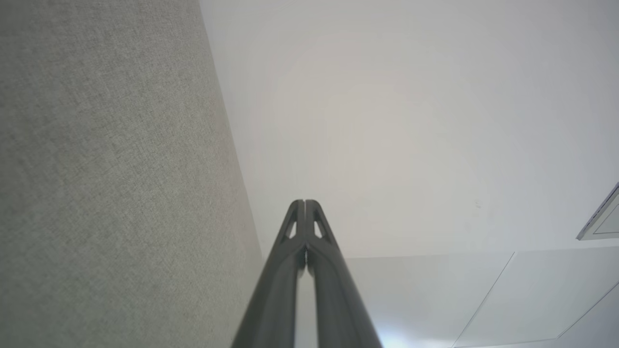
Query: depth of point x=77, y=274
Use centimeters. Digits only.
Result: 13.1
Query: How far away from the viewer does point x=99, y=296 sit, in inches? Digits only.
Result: 5.6
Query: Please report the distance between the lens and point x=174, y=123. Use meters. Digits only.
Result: 0.221
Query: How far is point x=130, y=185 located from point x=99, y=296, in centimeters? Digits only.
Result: 7.3
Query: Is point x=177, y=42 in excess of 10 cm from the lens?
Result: yes
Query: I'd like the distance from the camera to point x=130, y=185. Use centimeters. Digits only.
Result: 16.9
